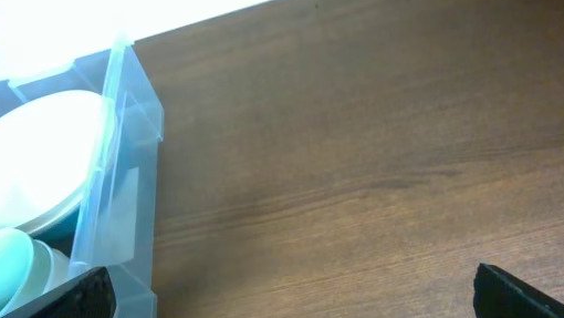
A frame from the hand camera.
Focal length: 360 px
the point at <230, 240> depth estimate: 0.379 m.
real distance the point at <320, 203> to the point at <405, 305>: 0.127 m.
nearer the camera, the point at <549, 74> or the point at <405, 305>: The point at <405, 305>.
